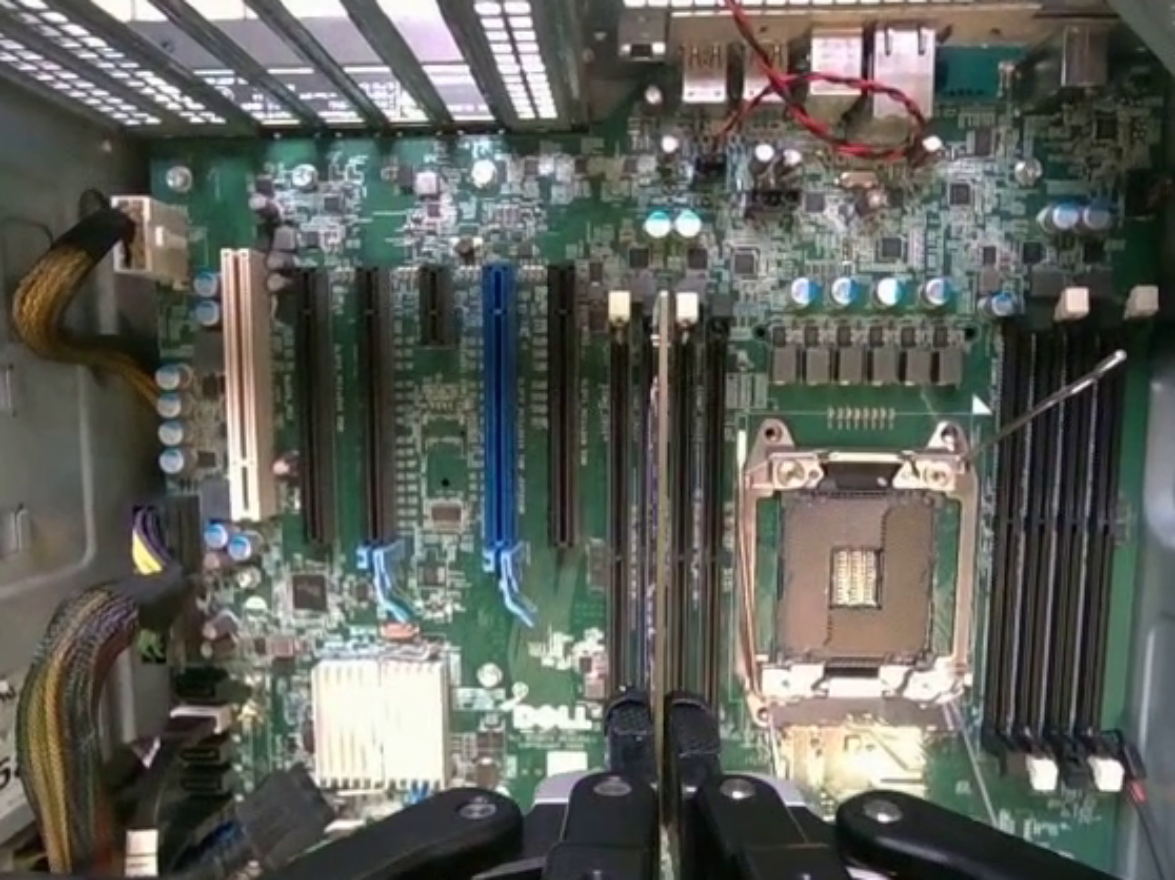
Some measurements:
> open gripper how much for the CPU socket?
Edge to edge, the CPU socket spans 7.7 cm.
